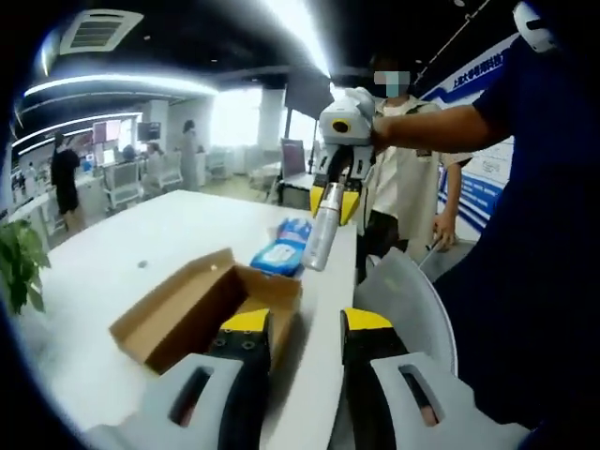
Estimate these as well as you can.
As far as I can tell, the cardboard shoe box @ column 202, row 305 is 291 mm from the camera.
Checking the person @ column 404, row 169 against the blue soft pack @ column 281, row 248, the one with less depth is the blue soft pack.
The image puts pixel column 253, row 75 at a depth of 3482 mm.
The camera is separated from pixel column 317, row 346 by 327 mm.
